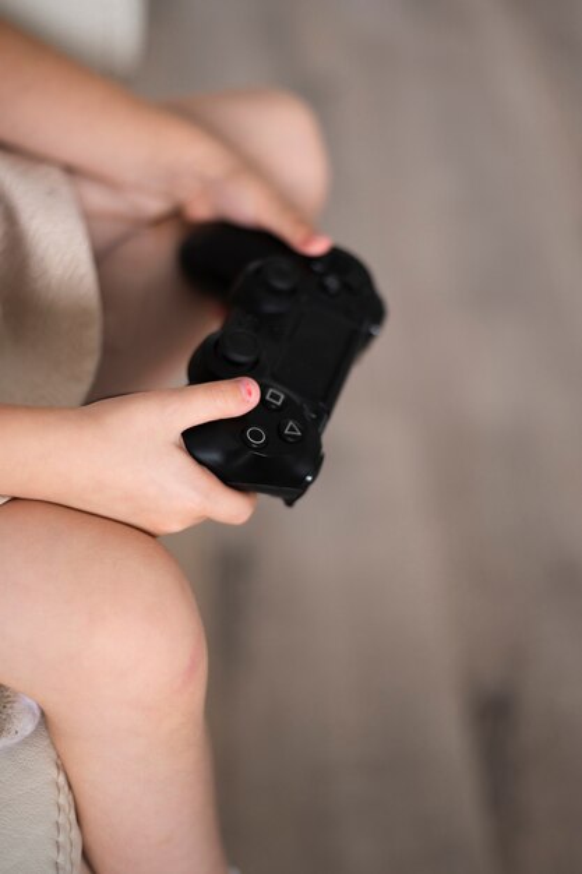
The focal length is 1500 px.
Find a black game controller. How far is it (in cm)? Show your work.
Position in the image: (275, 351)
Edges: (270, 493), (281, 242)
Apparent size = sqrt((281 - 270)**2 + (493 - 242)**2) = 251 px
True size ~ 12.0 cm
Distance = focal length * true size / apparent size = 1500 * 12.0 / 251 = 71.7 cm
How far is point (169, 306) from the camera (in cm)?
79.4
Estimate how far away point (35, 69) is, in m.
0.772
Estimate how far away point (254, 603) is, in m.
0.927
